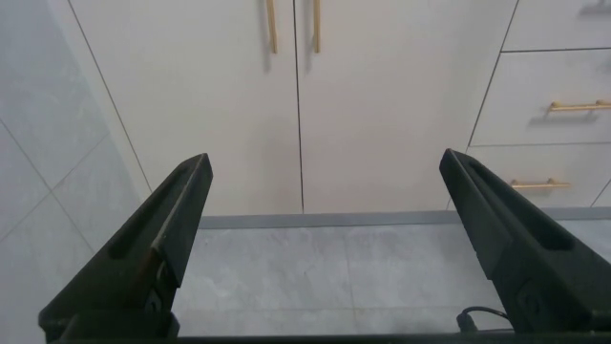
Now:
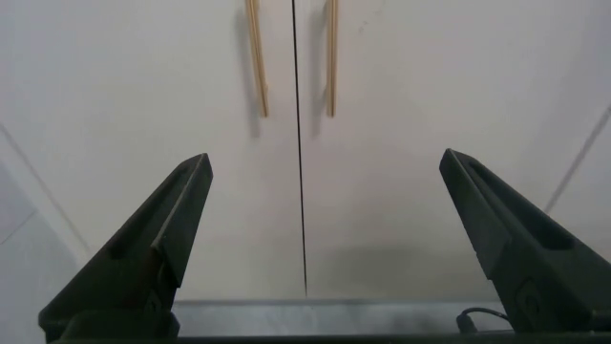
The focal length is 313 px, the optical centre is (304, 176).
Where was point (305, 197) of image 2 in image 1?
[300, 117]
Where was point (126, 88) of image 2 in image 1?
[186, 33]
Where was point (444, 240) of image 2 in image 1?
[401, 156]
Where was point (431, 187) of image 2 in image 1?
[387, 109]
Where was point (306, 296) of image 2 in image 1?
[303, 212]
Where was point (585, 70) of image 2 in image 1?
[474, 20]
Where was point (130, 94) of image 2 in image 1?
[188, 37]
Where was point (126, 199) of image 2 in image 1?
[175, 120]
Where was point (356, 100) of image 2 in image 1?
[332, 42]
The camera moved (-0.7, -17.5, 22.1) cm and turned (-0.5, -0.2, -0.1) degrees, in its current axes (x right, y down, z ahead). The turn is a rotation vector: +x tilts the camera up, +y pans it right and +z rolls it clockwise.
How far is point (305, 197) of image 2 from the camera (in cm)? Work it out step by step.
Match in image 1: (300, 117)
Lens distortion: small
Without the rotation = (300, 117) rotated by (0.5, 0.2, 0.1) degrees = (301, 114)
Parallax in y = 114 - 197 = -83 px
Pixels from centre = 114 - 176 = -62 px
Depth = (focal length × move down - pixels from centre × move ahead) / parallax = (313 × (-17.5) - (-62) × 22.1) / (-83) = (-5477.5 - (-1370.2)) / (-83) = -4107.3 / (-83) = 49.5 cm
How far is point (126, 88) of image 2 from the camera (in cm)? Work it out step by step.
Match in image 1: (186, 33)
Lens distortion: small
Without the rotation = (186, 33) rotated by (0.5, 0.2, 0.1) degrees = (187, 30)
Parallax in x = 187 - 126 = 61 px
Pixels from centre = 187 - 304 = -117 px
Depth = (focal length × move right - pixels from centre × move ahead) / parallax = (313 × (-0.7) - (-117) × 22.1) / 61 = (-219.1 - (-2585.7)) / 61 = 2366.6 / 61 = 38.8 cm
